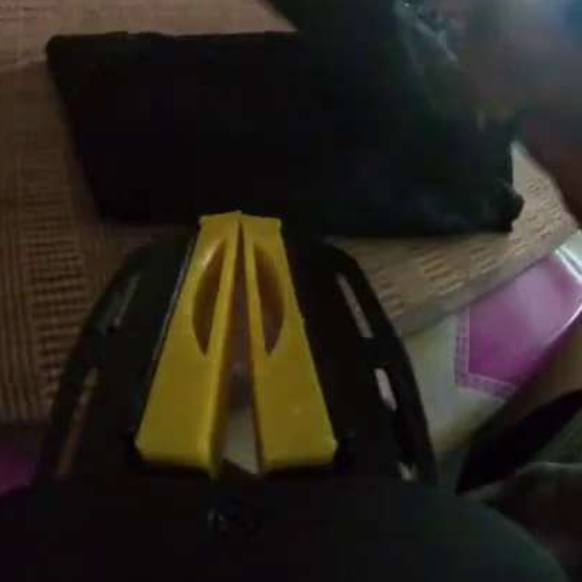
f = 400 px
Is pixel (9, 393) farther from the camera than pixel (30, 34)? no
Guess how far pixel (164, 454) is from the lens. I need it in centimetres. 6.5 centimeters
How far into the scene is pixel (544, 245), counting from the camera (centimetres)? 42.6 centimeters
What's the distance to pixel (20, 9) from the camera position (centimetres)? 36.4 centimeters
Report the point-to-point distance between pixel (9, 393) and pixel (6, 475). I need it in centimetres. 4.5 centimeters
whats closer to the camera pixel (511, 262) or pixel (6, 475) pixel (6, 475)
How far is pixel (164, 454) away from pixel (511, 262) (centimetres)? 40.8 centimeters
